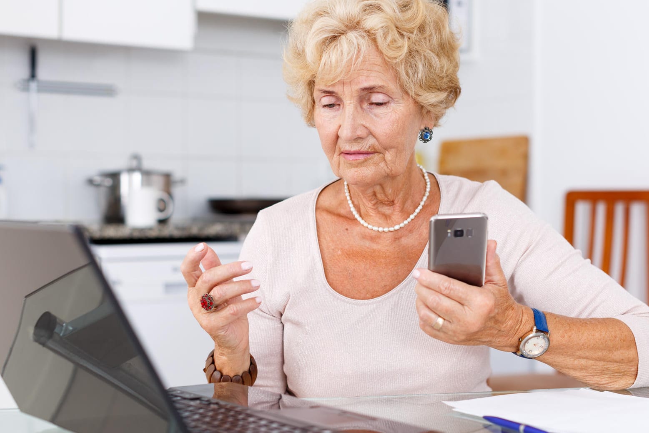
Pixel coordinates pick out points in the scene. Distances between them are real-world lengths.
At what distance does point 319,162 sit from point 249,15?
0.80 meters

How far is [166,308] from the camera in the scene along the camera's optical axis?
2.40 meters

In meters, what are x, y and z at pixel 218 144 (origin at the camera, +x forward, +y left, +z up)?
(3.07, 0.48, 0.32)

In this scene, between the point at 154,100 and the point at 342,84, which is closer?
the point at 342,84

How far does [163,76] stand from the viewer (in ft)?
9.68

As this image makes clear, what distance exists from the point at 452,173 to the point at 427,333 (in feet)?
7.03

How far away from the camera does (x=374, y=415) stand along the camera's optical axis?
2.53ft

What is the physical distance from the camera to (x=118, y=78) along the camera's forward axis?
9.39 feet

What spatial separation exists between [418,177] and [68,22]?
68.0 inches

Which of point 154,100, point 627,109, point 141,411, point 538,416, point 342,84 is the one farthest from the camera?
point 154,100

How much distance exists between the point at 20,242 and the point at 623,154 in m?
2.24

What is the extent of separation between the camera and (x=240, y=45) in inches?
122

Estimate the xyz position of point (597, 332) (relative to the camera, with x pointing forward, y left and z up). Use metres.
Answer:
(1.00, -0.41, -0.17)

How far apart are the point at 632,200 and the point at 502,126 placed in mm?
741

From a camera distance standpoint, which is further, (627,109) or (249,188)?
(249,188)

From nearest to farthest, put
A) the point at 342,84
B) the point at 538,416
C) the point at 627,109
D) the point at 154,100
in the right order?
the point at 538,416, the point at 342,84, the point at 627,109, the point at 154,100

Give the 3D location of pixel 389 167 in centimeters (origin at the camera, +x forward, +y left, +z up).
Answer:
(120, -12, 9)

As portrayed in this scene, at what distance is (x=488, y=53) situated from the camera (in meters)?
3.00

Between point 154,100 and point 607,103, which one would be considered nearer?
point 607,103

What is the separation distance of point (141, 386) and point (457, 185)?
35.2 inches

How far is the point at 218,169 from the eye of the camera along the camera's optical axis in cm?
307

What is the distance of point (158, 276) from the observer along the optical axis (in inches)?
94.2

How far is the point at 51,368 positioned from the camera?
634 mm
